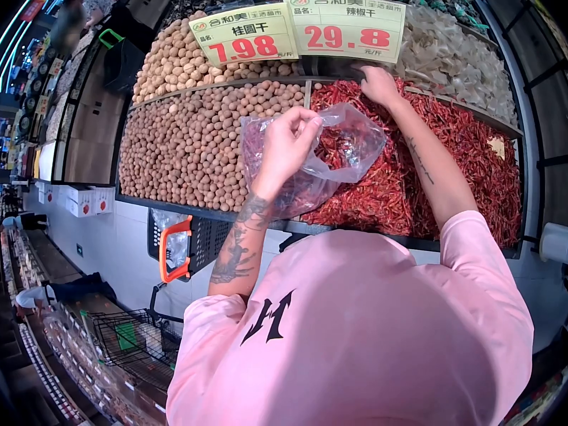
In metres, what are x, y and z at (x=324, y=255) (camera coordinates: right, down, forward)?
(0.068, 0.070, 0.350)

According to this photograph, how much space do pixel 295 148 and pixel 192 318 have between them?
0.32 metres

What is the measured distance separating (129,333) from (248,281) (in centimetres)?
142.3

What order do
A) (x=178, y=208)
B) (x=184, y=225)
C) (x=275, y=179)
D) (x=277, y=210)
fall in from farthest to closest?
1. (x=184, y=225)
2. (x=178, y=208)
3. (x=277, y=210)
4. (x=275, y=179)

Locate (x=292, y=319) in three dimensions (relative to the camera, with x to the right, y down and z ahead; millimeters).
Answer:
(10, 117, 218)

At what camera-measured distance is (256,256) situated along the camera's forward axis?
0.37m

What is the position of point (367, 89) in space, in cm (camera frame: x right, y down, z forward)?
(18.0, -26.3, 38.6)

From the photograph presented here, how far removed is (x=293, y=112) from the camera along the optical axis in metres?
0.29

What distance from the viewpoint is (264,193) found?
318 mm

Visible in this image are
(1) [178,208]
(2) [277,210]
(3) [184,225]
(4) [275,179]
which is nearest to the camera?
(4) [275,179]

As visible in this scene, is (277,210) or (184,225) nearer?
(277,210)

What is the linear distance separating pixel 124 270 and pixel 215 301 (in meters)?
2.39

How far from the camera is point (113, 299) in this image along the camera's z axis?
2.12 m

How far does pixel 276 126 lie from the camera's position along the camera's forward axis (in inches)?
11.38

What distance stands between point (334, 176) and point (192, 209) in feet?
1.53

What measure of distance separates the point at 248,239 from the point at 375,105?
426 mm

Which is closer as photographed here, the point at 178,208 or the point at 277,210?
the point at 277,210

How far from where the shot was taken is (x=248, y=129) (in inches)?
19.44

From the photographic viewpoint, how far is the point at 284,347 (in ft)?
0.61

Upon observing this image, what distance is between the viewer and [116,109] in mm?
1526

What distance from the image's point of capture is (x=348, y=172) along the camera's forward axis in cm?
38.2

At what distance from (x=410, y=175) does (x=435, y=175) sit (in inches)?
6.98
